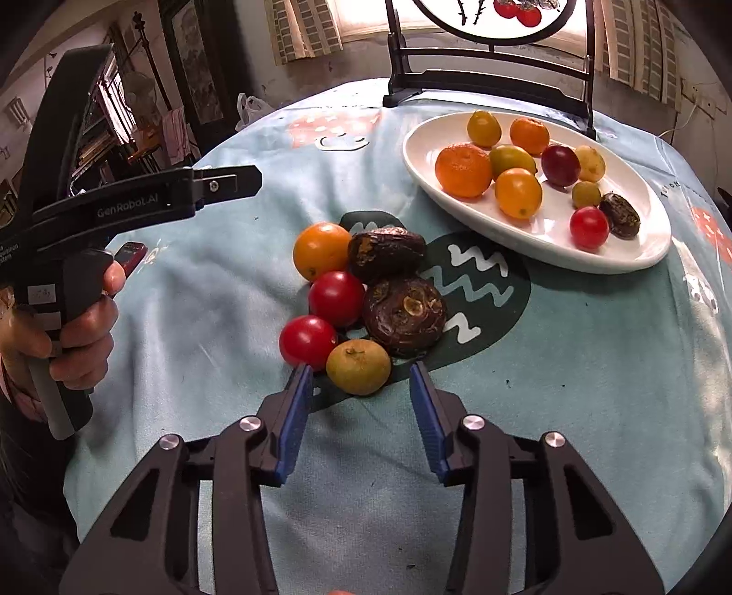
Q1. The yellow-brown round fruit at [359, 366] width? Measure in centimeters.
A1. 3 centimetres, roughly.

Q2. I'm wondering how far the yellow-brown round fruit at [359, 366] is from the yellow fruit at [484, 129]. Measure in centimeters.
A2. roughly 27 centimetres

Q3. Camera-wise, the yellow-brown round fruit at [359, 366] or the yellow fruit at [484, 129], which is closer?
A3. The closer one is the yellow-brown round fruit.

